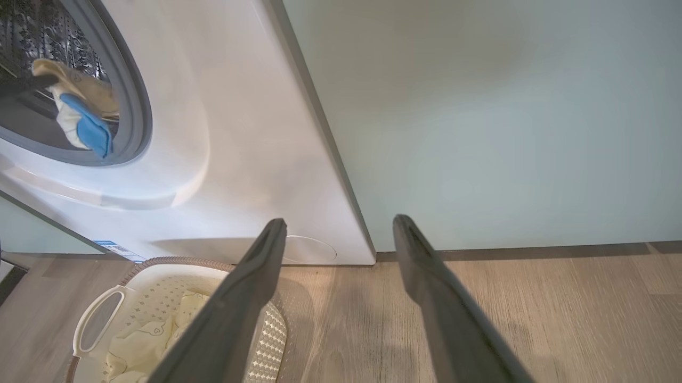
**Question:** Measure the spot at (620, 82) to the spot at (230, 18), straight line. Answer in cm. Return JSON.
**Answer:** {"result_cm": 26.4}

**Question:** distance from camera to the spot at (589, 266) in cm? Return JSON.
**Answer:** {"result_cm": 38.2}

**Question:** Measure how far the spot at (387, 101) and the spot at (589, 266) are from each other. Answer in cm. Return JSON.
**Answer:** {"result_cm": 43.0}

**Question:** Depth to the spot at (387, 101), please. Answer in cm. Return JSON.
**Answer:** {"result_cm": 19.9}

**Question:** What's the depth of the spot at (230, 18) in this frame in cm? Return JSON.
**Answer:** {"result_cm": 16.5}

**Question:** Compute the depth of the spot at (579, 194) in camera coordinates. Answer in cm. Return JSON.
**Answer:** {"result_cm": 25.5}

**Question:** Any idea how far the spot at (352, 179) is from the spot at (579, 194) in cm? Return JSON.
**Answer:** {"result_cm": 23.0}

